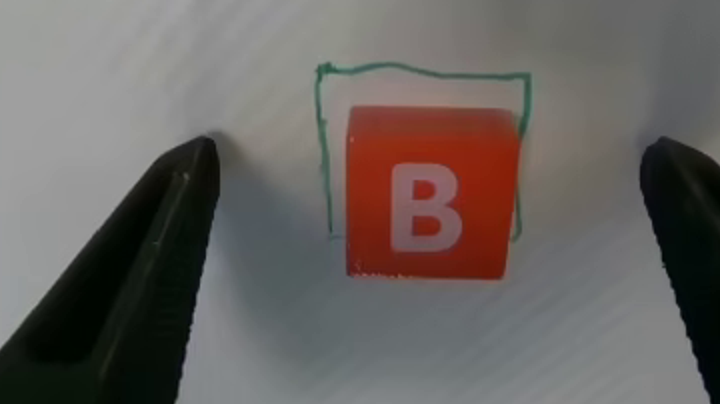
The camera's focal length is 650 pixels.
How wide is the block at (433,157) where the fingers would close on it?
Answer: The block at (433,157) is approximately 3.0 centimetres in width.
